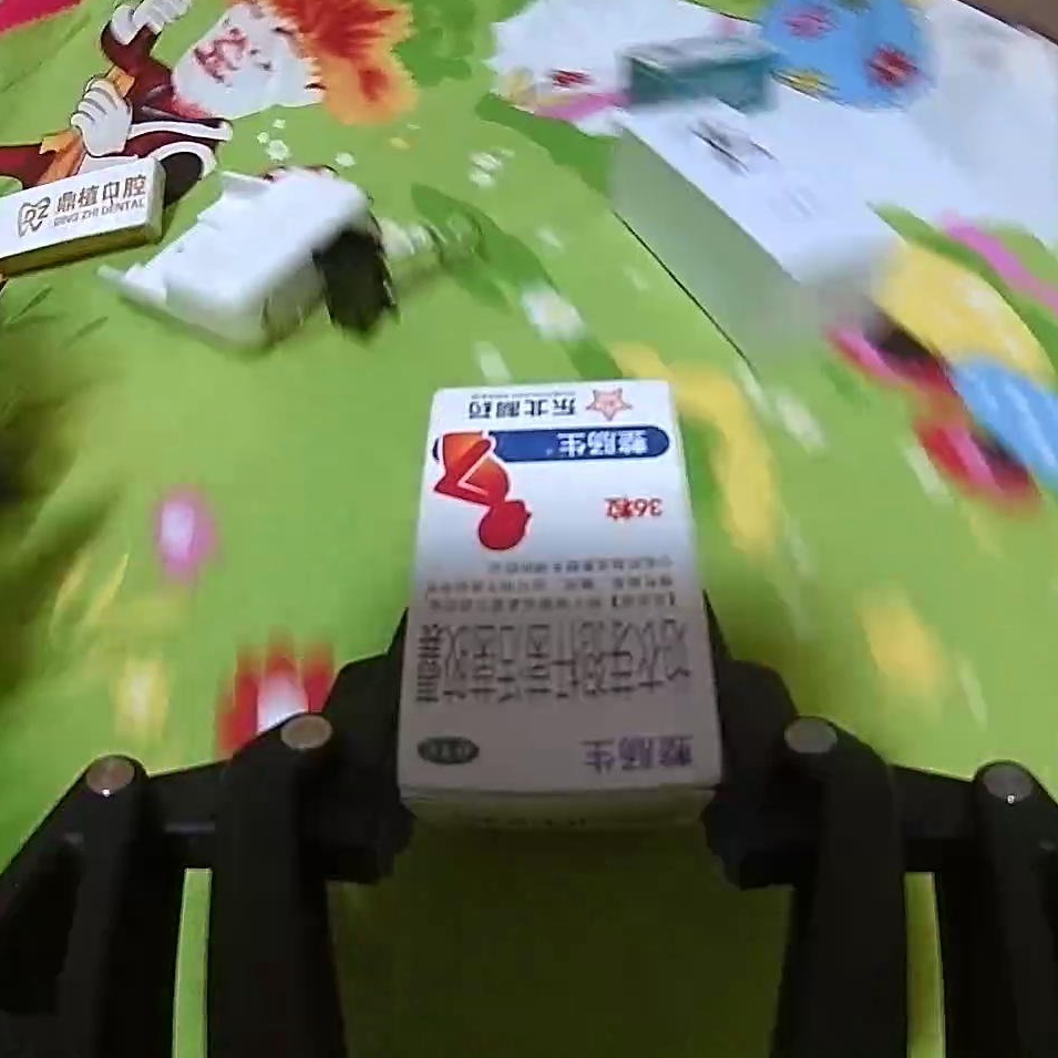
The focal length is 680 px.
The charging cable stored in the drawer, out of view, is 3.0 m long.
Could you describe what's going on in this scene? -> A black two-jawed gripper is holding a white box with Chinese print above a bright green surface covered in colourful cartoon pictures. Other items lie further back, including a small white box at the left, a white plastic object with a black part, and a larger white box with a green box by its far end. Much of the background is blurred.
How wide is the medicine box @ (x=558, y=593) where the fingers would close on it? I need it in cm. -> 3.9 cm.
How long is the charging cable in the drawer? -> 3.0 m
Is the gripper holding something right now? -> Yes, it is.
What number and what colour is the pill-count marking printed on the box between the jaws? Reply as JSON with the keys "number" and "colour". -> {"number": 36, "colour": "red"}
